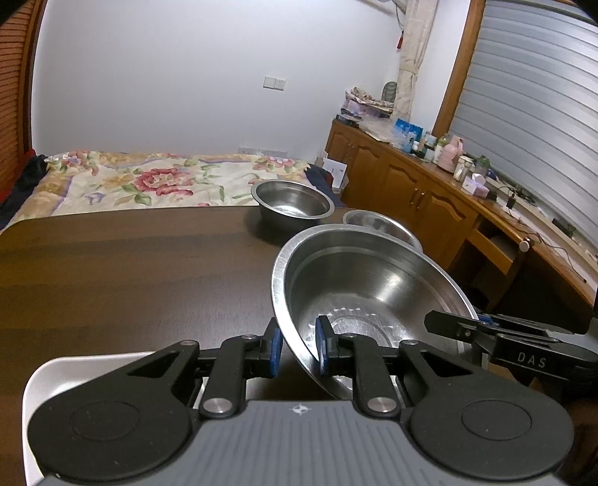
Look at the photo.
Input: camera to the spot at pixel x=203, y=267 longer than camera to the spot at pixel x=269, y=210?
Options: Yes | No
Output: No
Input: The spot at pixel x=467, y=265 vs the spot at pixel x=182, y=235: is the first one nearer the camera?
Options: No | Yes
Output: No
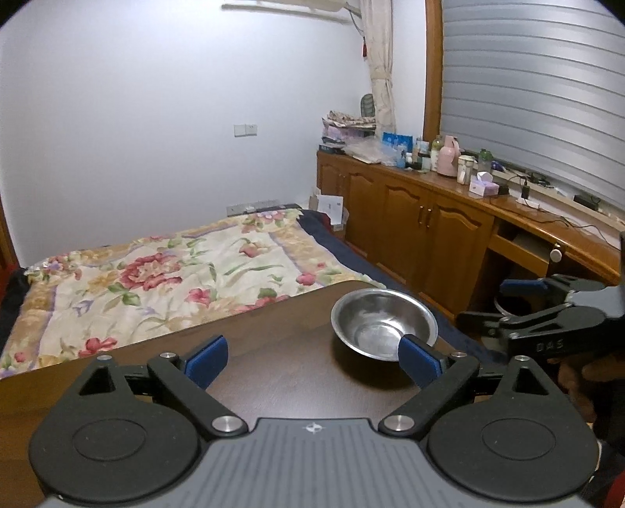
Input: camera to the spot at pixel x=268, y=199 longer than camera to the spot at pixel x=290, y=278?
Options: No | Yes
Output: Yes
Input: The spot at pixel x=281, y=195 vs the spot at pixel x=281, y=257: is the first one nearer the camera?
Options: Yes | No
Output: No
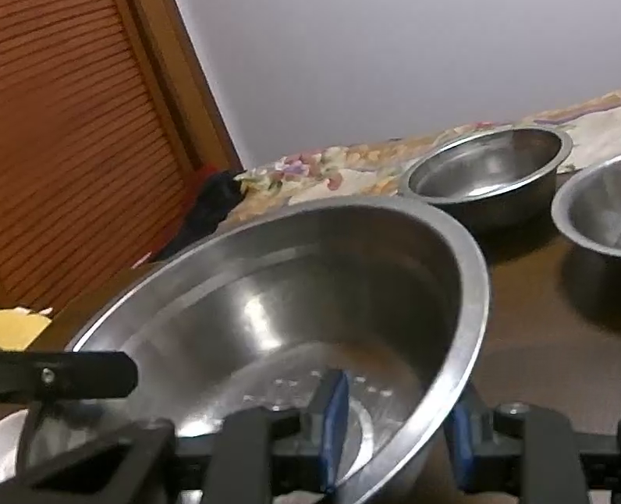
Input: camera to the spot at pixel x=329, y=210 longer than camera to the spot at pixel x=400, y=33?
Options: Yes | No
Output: No
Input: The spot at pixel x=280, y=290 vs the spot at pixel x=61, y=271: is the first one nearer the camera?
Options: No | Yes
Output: Yes
